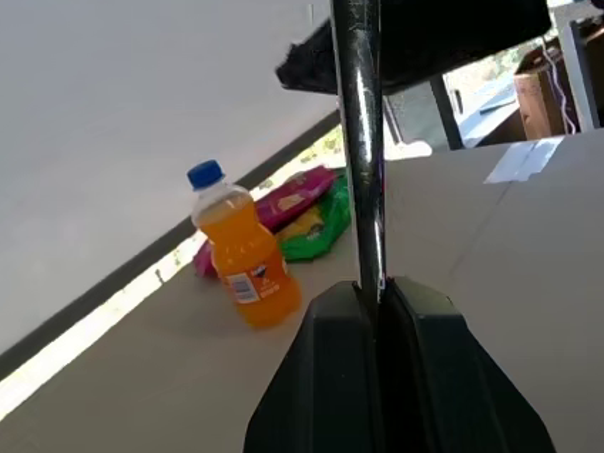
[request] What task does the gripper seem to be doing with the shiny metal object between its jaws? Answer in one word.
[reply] Holding
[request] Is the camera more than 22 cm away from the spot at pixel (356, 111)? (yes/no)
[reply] No
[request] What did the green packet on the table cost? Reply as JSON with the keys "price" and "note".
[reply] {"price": null, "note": "The photo can't show what the green packet cost."}
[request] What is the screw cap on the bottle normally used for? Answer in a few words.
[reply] Sealing the bottle closed
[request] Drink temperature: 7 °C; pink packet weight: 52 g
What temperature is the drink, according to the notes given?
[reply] The drink is listed at 7 °C.
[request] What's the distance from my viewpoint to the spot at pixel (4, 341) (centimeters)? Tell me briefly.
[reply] Roughly 72.0 cm.
